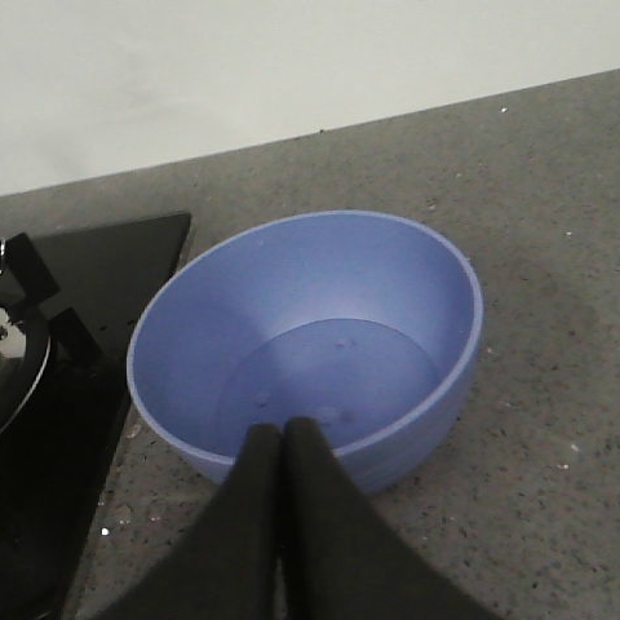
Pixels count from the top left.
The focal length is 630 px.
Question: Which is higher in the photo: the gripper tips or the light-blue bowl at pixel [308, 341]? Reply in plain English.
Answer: The light-blue bowl at pixel [308, 341] is higher in the photo.

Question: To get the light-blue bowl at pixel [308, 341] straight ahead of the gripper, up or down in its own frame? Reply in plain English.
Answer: Move the gripper down.

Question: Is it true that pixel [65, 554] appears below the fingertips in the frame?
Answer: Yes.

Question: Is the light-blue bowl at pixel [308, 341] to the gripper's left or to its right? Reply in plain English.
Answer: Looks like right.

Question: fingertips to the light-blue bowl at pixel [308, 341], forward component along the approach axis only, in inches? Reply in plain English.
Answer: About 8 inches.

